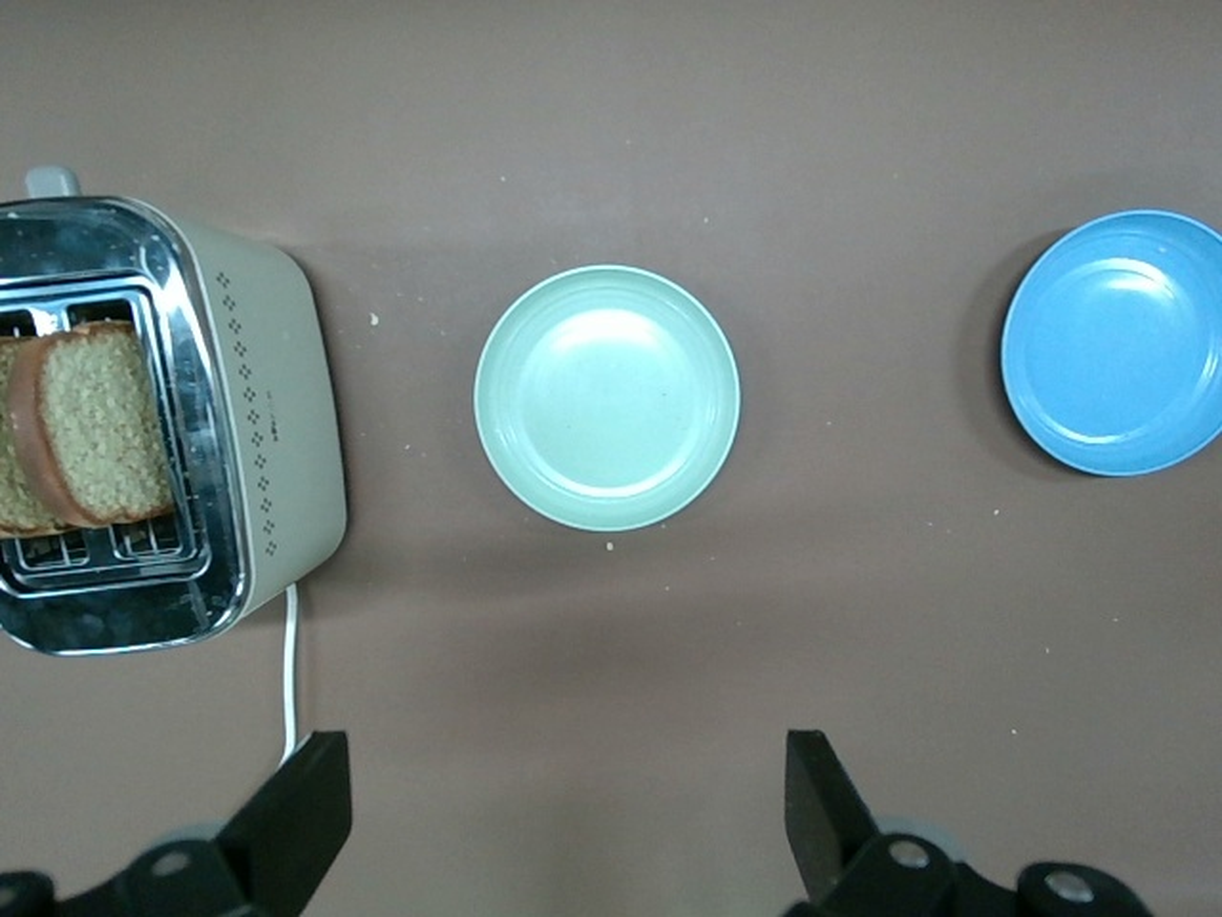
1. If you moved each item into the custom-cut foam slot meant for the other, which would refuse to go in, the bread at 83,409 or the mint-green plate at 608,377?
the mint-green plate
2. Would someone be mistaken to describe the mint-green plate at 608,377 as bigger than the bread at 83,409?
no
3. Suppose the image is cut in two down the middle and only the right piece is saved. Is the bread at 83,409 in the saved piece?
no
